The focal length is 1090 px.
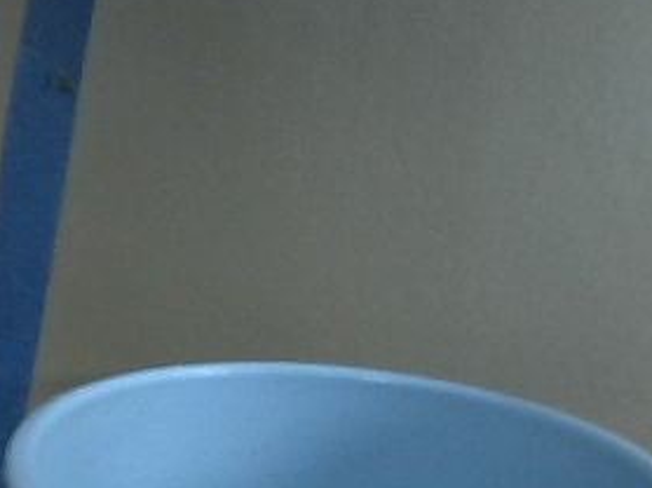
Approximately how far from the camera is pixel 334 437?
0.177 metres

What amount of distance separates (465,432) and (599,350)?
0.112 ft

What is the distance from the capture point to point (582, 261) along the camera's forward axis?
0.663 feet

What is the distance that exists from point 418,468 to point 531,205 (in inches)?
2.05

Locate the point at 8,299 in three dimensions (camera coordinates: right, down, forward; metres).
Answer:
(-0.051, 0.009, 0.172)

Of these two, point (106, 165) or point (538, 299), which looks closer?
point (106, 165)

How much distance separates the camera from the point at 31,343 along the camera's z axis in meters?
0.173

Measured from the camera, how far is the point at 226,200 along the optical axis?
18.2cm

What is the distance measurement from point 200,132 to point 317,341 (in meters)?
0.041

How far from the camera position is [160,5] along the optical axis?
0.179m

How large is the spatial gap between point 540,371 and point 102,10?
99 millimetres

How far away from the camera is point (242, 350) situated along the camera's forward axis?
0.602 ft

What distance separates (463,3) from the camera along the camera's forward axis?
19.5cm

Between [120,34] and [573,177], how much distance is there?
84mm

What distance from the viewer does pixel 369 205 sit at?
190 millimetres

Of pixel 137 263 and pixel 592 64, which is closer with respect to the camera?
pixel 137 263

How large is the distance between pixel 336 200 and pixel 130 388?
4.8 cm

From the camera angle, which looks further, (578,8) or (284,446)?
(578,8)

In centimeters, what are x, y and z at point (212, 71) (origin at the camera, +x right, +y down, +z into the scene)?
(-1.9, -2.8, 18.1)

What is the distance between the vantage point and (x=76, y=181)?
0.574 ft

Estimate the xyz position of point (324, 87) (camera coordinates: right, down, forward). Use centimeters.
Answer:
(0.0, -2.6, 18.7)
